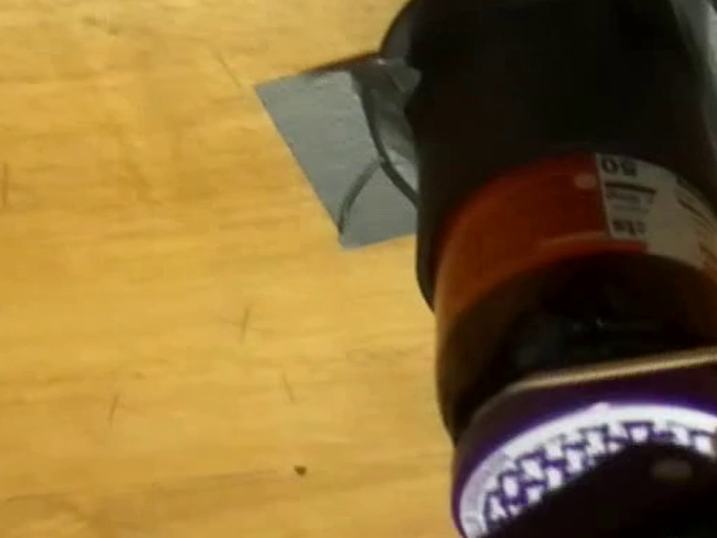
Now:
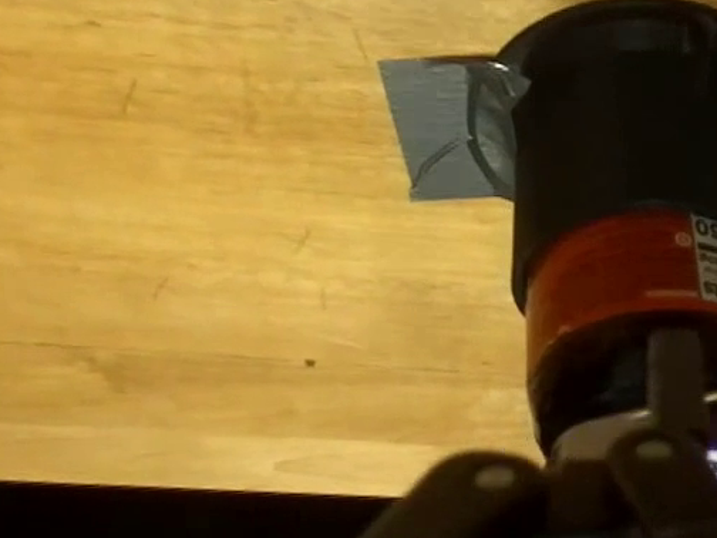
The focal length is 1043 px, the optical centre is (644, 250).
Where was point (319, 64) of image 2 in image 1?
[193, 103]
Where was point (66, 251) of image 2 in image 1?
[4, 383]
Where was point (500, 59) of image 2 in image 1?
[382, 54]
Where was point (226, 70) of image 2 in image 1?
[97, 130]
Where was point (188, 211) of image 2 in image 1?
[114, 310]
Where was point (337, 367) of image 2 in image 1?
[334, 471]
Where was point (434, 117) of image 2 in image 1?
[336, 142]
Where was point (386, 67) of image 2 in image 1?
[264, 91]
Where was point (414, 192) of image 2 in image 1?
[344, 239]
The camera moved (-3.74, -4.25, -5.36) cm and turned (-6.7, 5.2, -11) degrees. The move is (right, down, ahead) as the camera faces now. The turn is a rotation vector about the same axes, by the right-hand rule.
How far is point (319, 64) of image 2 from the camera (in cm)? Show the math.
Match in image 1: (193, 103)
Lens distortion: small
Without the rotation = (193, 103) rotated by (6.7, -5.2, 11) degrees = (113, -133)
Shift in x = 113 - 319 = -206 px
Pixels from centre = 113 - 644 = -531 px
Depth = (focal length * move right - pixels from centre * move ahead) / shift = (1043 * (-3.74) - (-531) * (-5.36)) / (-206) = (-3900.82 - 2846.16) / (-206) = -6746.98 / (-206) = 32.8 cm
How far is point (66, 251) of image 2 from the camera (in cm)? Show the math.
Match in image 1: (4, 383)
Lens distortion: small
Without the rotation = (4, 383) rotated by (6.7, -5.2, 11) degrees = (-136, 124)
Shift in x = -136 - 66 = -202 px
Pixels from centre = -136 - 644 = -780 px
Depth = (focal length * move right - pixels from centre * move ahead) / shift = (1043 * (-3.74) - (-780) * (-5.36)) / (-202) = (-3900.82 - 4180.8) / (-202) = -8081.62 / (-202) = 40.0 cm
